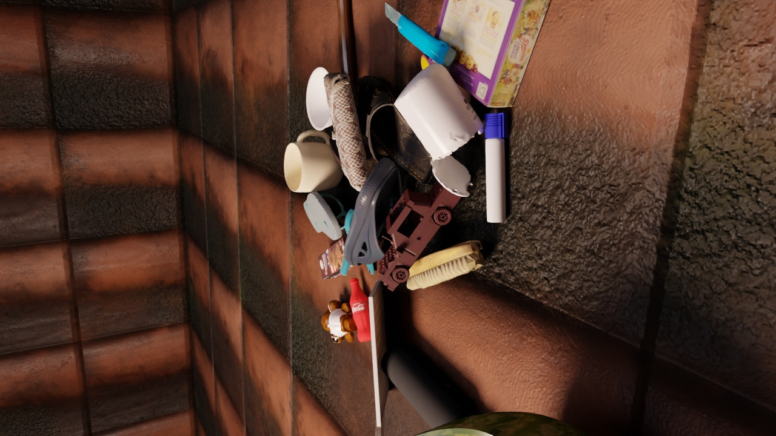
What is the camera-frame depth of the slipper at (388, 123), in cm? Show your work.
Edge pixels: (365, 75), (422, 183)
True size parallel to the image plane ≈ 19.0 cm
Size in pixels = √((422 - 365)² + (183 - 75)²) = 122 px
Focal length ≈ 560 px
Depth = focal length × true size / size in pixels = 560 × 19.0 / 122 = 87.2 cm
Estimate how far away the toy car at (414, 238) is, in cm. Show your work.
Edge pixels: (445, 188), (378, 279)
True size parallel to the image plane ≈ 15.7 cm
Size in pixels = √((445 - 378)² + (279 - 188)²) = 113 px
Depth = focal length × true size / size in pixels = 560 × 15.7 / 113 = 77.8 cm
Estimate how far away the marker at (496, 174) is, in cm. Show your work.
Edge pixels: (495, 112), (495, 223)
True size parallel to the image plane ≈ 13.7 cm
Size in pixels = 223 - 112 = 111 px
Depth = focal length × true size / size in pixels = 560 × 13.7 / 111 = 69.1 cm
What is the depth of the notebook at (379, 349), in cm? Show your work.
Edge pixels: (374, 284), (382, 427)
True size parallel to the image plane ≈ 24.3 cm
Size in pixels = √((382 - 374)² + (427 - 284)²) = 143 px
Depth = focal length × true size / size in pixels = 560 × 24.3 / 143 = 95.2 cm
